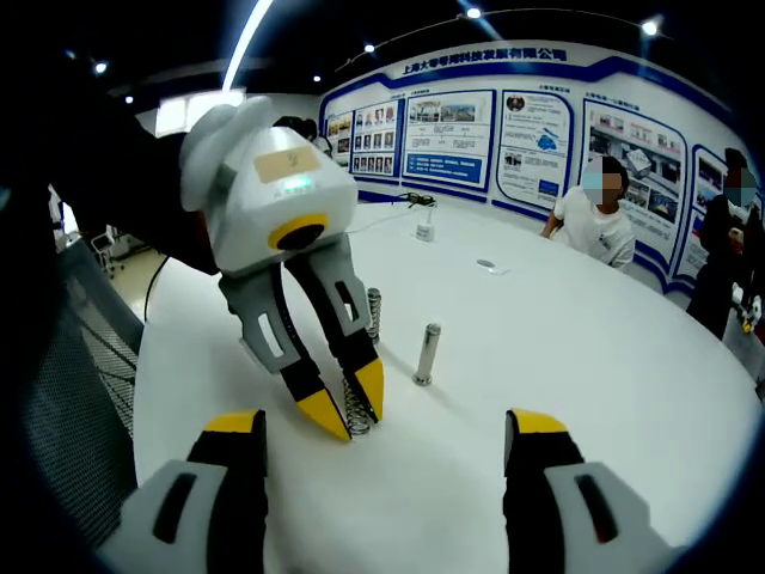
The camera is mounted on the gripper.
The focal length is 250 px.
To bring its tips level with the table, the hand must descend 5.1 centimeters.
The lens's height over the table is 16.5 centimeters.
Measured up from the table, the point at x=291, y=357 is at 6.4 centimeters.
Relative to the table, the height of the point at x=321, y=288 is 9.2 centimeters.
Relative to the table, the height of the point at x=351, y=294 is 8.7 centimeters.
